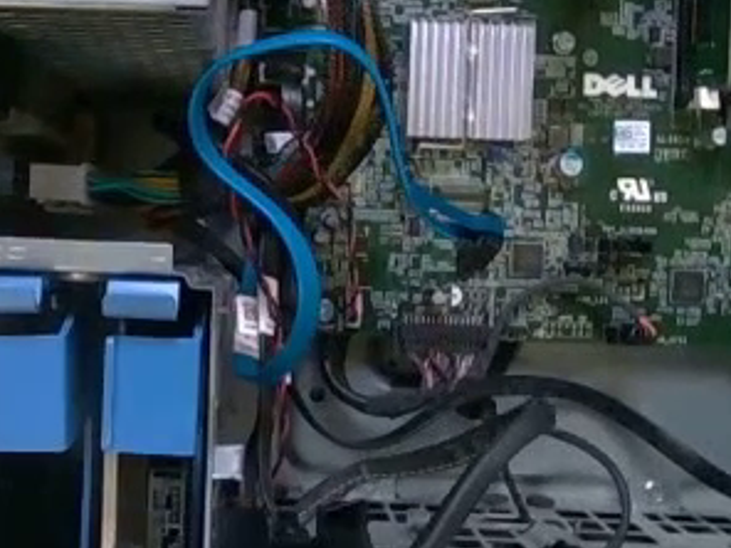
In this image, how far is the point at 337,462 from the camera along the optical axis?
0.368m

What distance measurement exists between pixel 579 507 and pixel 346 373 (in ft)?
0.326

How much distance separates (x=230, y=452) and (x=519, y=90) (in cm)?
16.7

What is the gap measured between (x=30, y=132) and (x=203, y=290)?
81mm

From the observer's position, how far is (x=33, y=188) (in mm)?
258

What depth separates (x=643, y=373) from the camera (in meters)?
0.385

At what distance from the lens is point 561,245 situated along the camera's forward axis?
14.45 inches

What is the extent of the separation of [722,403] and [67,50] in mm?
273

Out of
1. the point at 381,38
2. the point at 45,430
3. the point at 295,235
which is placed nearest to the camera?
the point at 45,430

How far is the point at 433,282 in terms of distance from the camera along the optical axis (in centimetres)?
36.0

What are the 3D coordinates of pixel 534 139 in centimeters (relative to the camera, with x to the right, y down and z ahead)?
(5.9, -4.8, 36.3)

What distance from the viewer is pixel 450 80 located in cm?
35.2

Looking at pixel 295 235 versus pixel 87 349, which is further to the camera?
pixel 295 235

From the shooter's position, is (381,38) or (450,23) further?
(450,23)

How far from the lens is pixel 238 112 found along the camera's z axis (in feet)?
0.970

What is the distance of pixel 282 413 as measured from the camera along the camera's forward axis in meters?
0.353

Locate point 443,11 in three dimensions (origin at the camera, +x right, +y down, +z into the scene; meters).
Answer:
(0.027, -0.094, 0.356)

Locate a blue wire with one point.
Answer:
[263, 213]
